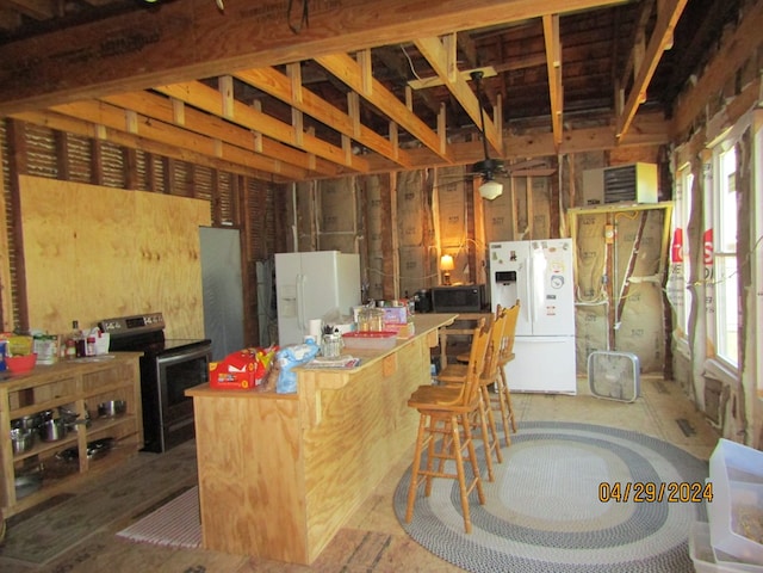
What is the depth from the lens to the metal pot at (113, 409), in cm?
411.3
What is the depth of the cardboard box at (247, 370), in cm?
270.3
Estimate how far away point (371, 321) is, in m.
3.375
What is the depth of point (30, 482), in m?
3.369
